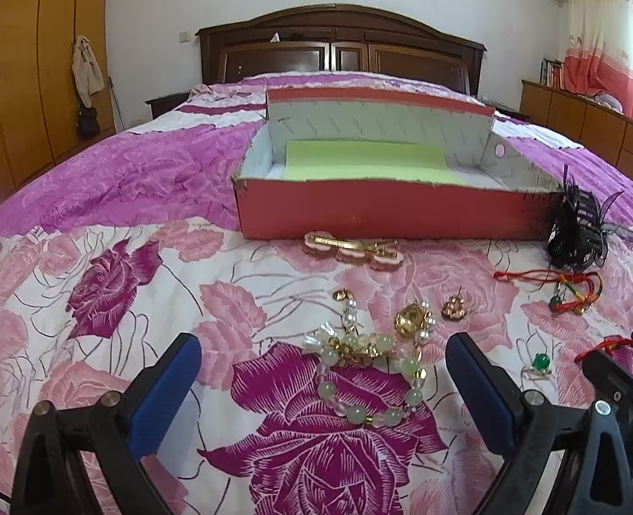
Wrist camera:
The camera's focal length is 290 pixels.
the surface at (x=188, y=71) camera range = 1631 millimeters
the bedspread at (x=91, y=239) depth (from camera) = 196 millimeters
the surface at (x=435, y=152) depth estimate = 314 millimeters
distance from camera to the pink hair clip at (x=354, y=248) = 182 millimeters
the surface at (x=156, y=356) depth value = 118 millimeters
